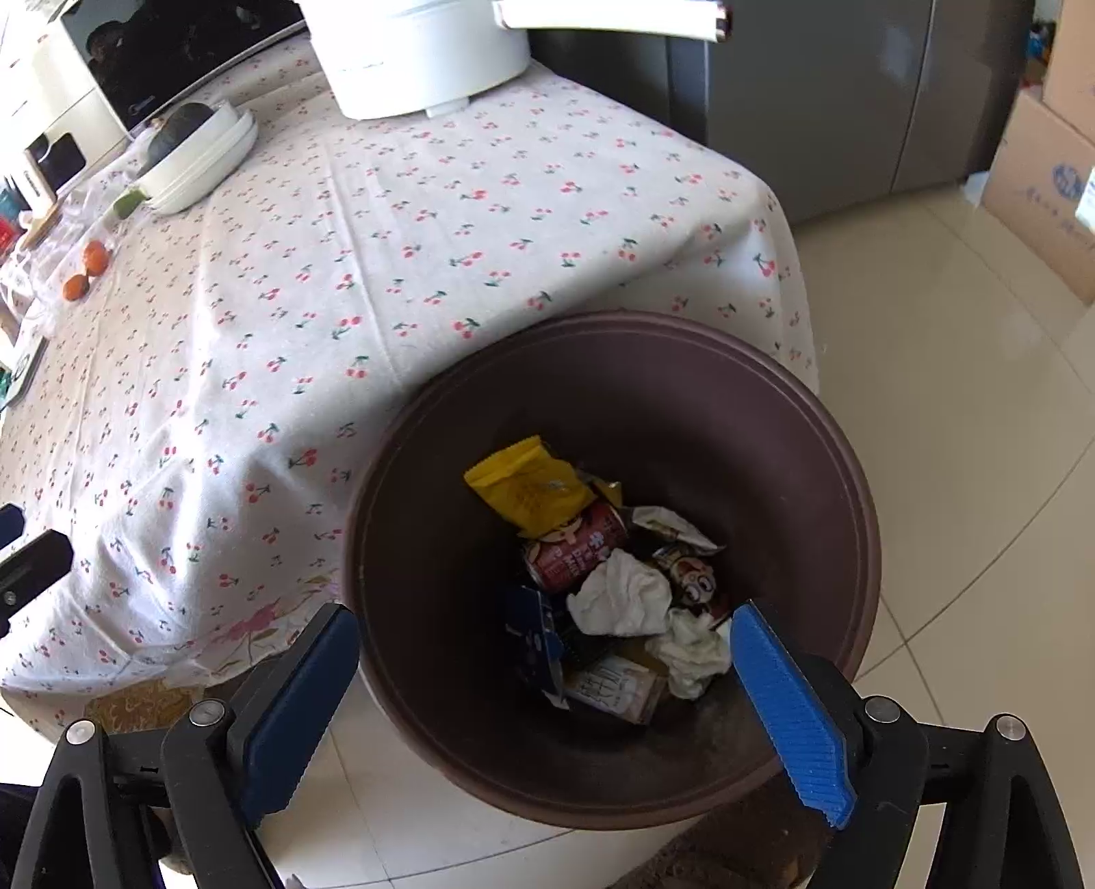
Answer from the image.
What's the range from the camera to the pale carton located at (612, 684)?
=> 0.382 m
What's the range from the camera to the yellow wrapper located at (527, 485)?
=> 0.359 m
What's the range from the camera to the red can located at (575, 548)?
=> 0.405 m
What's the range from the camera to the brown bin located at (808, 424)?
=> 0.227 m
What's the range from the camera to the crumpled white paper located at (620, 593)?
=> 0.396 m
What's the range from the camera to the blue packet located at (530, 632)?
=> 0.385 m
